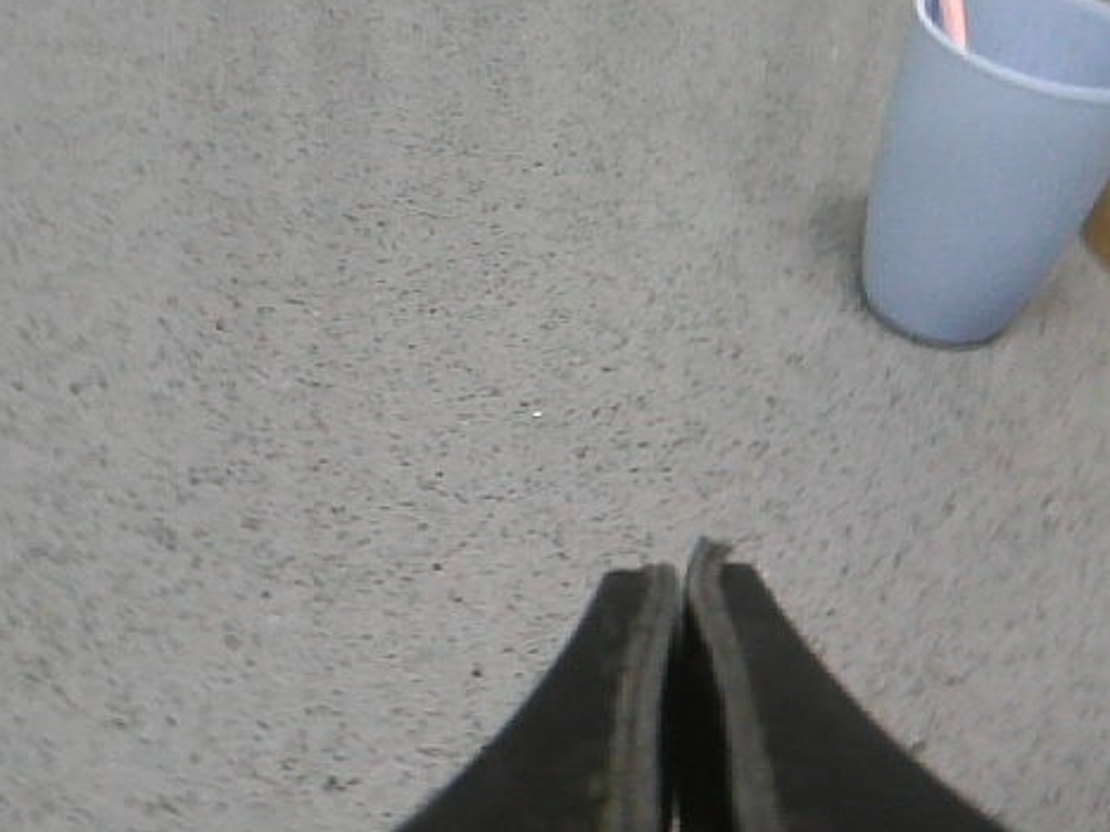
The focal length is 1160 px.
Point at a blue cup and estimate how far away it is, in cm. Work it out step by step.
Pixel: (1004, 141)
Edges: (884, 136), (1101, 189)
Apparent span = sqrt((1101 - 884)**2 + (189 - 136)**2) = 223 px
True span ~ 6.9 cm
Depth = focal length * true span / apparent span = 1160 * 6.9 / 223 = 35.9 cm
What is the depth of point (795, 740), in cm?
8.3
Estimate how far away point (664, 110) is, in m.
0.500
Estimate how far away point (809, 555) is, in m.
0.324
